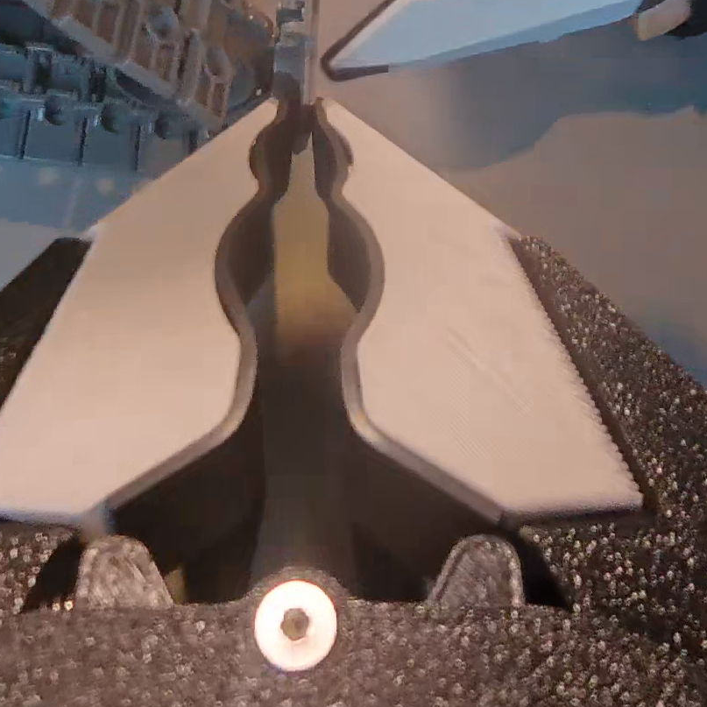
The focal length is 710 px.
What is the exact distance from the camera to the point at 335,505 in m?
0.165

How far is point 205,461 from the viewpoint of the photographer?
72 millimetres

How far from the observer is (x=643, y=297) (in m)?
0.206

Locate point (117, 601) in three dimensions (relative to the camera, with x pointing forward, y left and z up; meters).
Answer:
(0.062, 0.019, -0.018)

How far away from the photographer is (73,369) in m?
0.078

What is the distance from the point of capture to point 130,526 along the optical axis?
0.069 m

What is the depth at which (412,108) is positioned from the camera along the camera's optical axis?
186 mm

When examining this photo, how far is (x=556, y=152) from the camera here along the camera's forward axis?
8.00 inches

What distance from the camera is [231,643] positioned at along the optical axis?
0.058 metres

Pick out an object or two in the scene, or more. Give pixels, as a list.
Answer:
- grey track chain (301,38)
